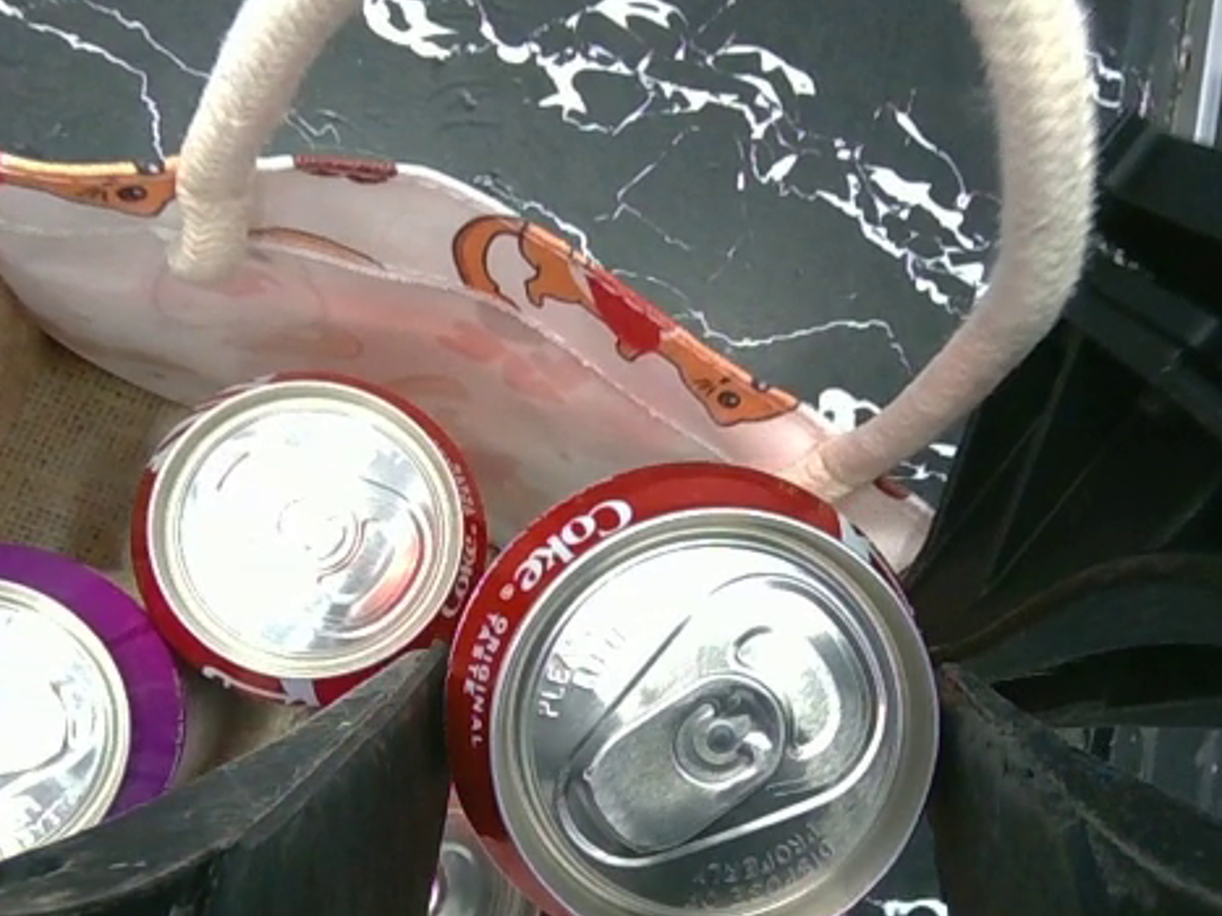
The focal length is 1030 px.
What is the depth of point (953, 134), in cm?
37.3
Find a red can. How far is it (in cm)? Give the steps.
Location: (310, 524)
Opposite edges: (153, 611), (459, 451)
Span in pixels = √((459 - 153)² + (611 - 451)²) = 345 px
True span ≈ 6.0 cm
Distance from the camera = focal length × true span / span in pixels = 1030 × 6.0 / 345 = 17.9 cm
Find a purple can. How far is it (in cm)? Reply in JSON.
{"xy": [30, 681], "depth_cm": 16.9}
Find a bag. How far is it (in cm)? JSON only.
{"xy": [210, 270], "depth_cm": 17.6}
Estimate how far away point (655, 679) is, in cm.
12.4
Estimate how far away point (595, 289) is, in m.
0.175
